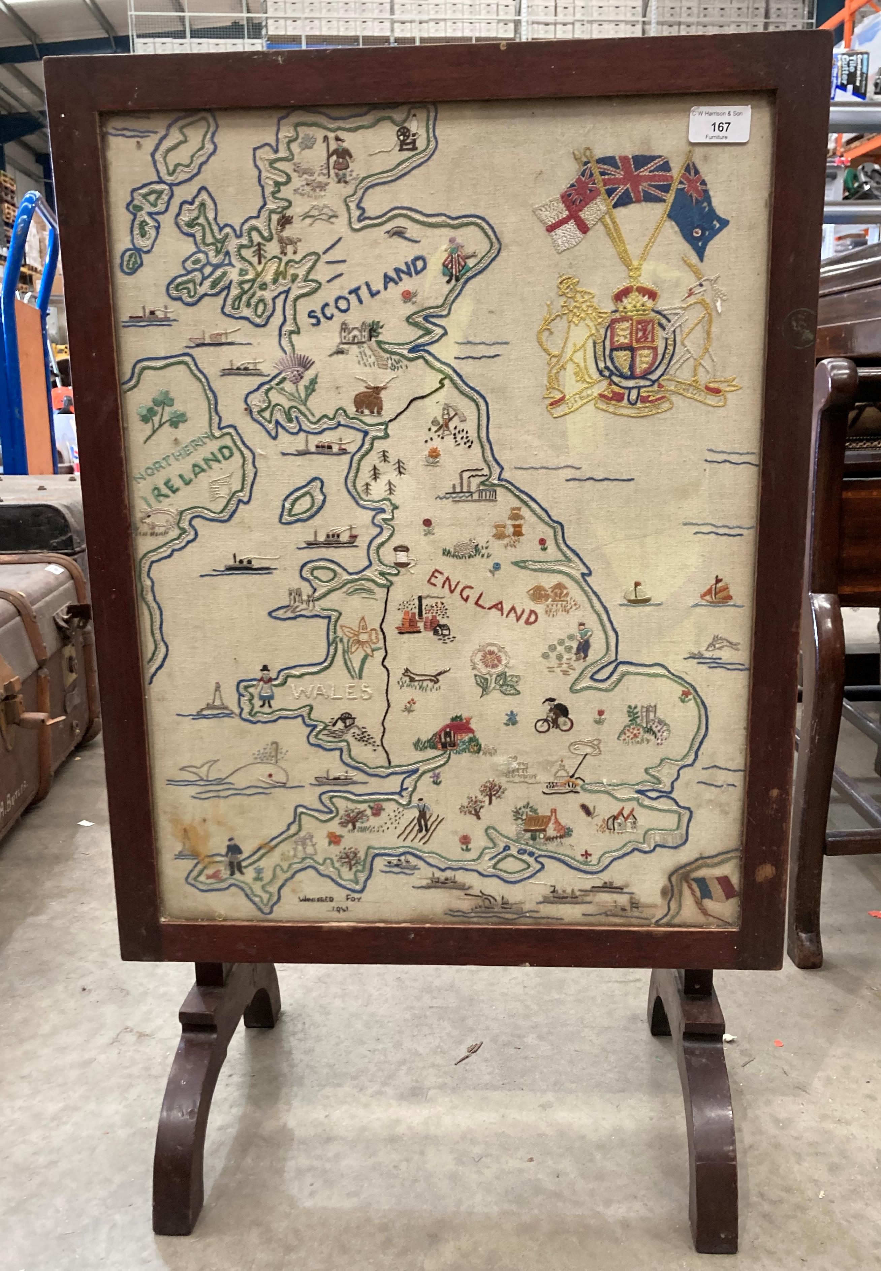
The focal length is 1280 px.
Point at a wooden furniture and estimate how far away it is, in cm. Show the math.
Location: (777, 558)
Edges: (457, 51), (697, 1243)
Span in pixels = √((697 - 457)² + (1243 - 51)²) = 1216 px
True span ≈ 79.6 cm
Distance from the camera = focal length · true span / span in pixels = 1280 · 79.6 / 1216 = 83.8 cm
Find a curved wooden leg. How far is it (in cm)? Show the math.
Location: (815, 770)
Edges: (800, 966), (828, 595)
Span in pixels = √((828 - 800)² + (966 - 595)²) = 372 px
True span ≈ 37.2 cm
Distance from the camera = focal length · true span / span in pixels = 1280 · 37.2 / 372 = 128.0 cm
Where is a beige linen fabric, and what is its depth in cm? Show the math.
Location: (441, 515)
Edges: (390, 108), (486, 915)
Span in pixels = √((486 - 390)² + (915 - 108)²) = 813 px
True span ≈ 53.3 cm
Distance from the camera = focal length · true span / span in pixels = 1280 · 53.3 / 813 = 83.9 cm
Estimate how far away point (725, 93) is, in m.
0.77
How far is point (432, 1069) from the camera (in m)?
1.12
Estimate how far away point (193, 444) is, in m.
0.84
